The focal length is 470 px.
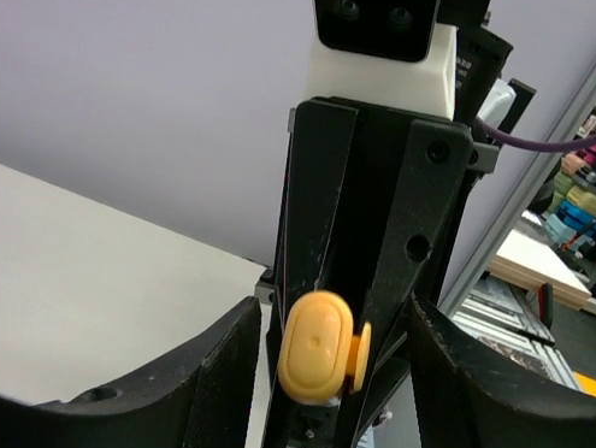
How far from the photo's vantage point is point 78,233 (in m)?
0.682

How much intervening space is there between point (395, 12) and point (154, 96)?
0.667 m

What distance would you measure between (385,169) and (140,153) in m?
0.698

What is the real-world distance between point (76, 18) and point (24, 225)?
313mm

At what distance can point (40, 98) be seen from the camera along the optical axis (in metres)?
0.777

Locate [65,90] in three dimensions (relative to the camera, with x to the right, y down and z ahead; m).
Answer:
(-0.359, -0.206, 0.769)

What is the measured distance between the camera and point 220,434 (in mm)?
99

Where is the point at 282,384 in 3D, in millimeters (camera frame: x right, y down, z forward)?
(-4, 47, 138)

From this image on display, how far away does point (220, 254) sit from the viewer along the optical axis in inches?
30.40

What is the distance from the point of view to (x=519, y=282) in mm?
1079

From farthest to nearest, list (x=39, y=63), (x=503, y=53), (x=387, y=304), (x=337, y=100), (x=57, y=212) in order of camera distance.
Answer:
(x=39, y=63), (x=57, y=212), (x=503, y=53), (x=337, y=100), (x=387, y=304)

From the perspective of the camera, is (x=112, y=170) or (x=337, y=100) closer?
(x=337, y=100)

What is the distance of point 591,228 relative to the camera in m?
4.147

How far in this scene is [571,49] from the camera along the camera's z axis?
697 mm

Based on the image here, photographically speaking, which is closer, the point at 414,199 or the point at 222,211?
the point at 414,199

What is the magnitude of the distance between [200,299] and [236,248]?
8.41 inches

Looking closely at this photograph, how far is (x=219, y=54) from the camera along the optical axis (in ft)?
2.392

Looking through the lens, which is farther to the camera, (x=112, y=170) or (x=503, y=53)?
(x=112, y=170)

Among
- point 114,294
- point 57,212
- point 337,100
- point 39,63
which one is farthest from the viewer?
point 39,63

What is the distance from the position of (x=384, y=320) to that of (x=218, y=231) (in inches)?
28.26

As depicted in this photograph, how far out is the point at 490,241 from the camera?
0.805 meters

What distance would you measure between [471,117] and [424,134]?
0.097 meters

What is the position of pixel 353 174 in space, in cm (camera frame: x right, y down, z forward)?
(2.1, -1.9, 17.7)
